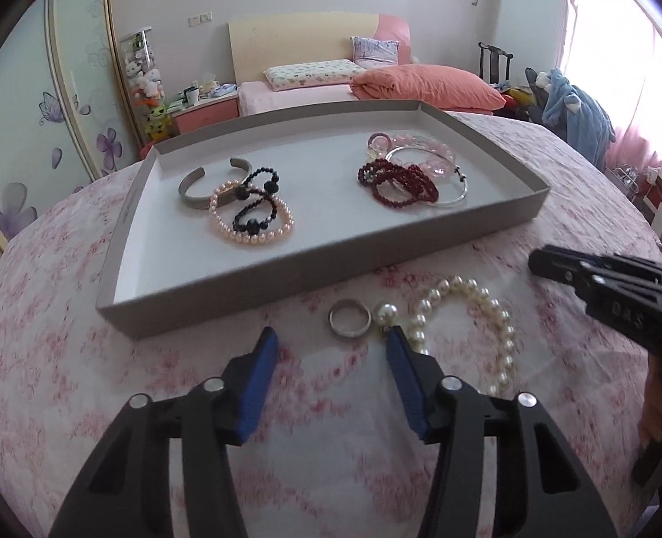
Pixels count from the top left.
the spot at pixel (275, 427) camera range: 0.101 m.
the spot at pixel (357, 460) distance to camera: 0.091 m.
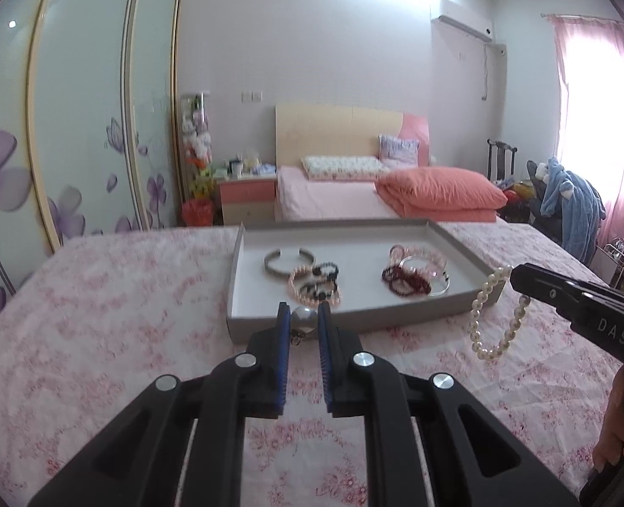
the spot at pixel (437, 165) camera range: 2.471 m.
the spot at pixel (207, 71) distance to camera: 1.689 m.
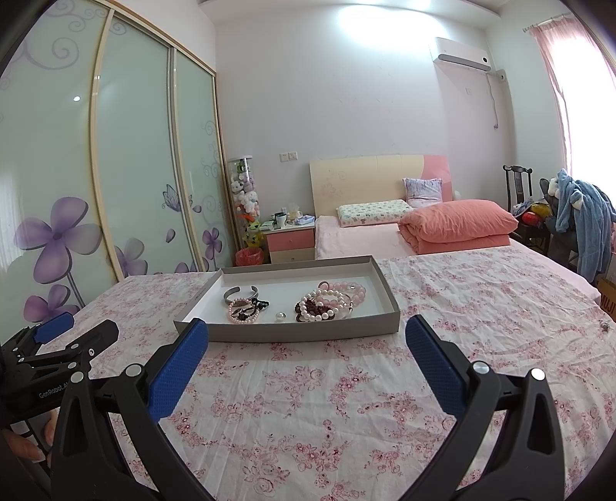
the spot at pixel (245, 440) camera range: 0.163 m.
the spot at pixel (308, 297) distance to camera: 0.369 m.
